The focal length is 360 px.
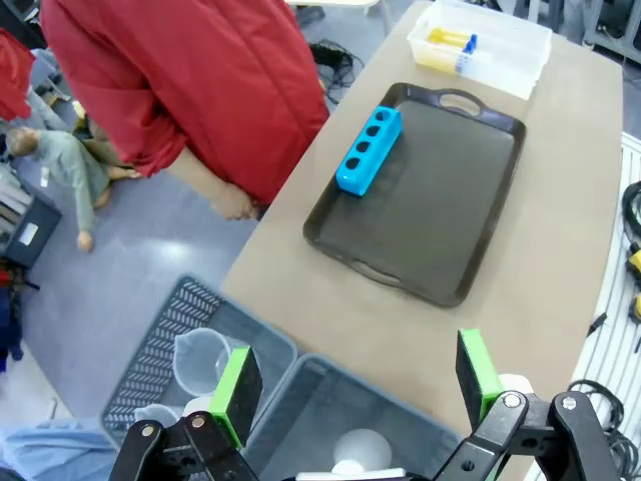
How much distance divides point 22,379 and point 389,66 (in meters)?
2.798

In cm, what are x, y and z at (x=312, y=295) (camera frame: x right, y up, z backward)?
(-1.8, -8.0, -59.2)

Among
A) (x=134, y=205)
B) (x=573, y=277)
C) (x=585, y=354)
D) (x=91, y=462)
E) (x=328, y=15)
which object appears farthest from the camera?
(x=328, y=15)

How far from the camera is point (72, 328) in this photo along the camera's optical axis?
1820 mm

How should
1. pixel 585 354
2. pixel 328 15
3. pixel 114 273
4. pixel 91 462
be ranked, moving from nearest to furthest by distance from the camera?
pixel 585 354 < pixel 91 462 < pixel 114 273 < pixel 328 15

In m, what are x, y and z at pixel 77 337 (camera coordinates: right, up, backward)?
(-1.472, -0.543, -1.784)

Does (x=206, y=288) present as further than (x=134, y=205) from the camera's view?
No

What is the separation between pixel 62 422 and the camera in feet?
3.514

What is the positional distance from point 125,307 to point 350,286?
5.435 ft

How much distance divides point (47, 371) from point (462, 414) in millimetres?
2412

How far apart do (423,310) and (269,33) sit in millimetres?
569

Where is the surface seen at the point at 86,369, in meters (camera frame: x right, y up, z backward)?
(-1.352, -0.701, -1.687)

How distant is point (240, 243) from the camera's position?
175.7 cm

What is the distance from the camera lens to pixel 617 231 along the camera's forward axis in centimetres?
61.7

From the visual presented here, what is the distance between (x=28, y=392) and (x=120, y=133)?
232.2 centimetres

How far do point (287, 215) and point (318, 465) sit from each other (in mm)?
427

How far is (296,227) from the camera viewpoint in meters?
0.644

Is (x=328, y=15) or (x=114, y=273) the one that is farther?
(x=328, y=15)

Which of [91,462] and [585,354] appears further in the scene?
[91,462]

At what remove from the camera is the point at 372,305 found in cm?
56.4

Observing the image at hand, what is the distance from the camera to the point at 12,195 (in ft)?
6.013

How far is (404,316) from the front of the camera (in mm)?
545

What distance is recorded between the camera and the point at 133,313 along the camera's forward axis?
174.3 centimetres
